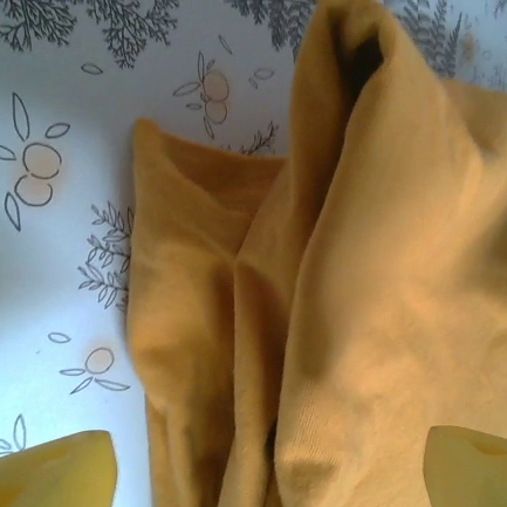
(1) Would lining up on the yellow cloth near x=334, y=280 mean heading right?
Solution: yep
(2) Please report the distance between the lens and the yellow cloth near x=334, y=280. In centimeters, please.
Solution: It's about 10.2 centimetres away.
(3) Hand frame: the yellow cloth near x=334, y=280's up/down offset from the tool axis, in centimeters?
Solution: A correction of 2.7 centimetres up.
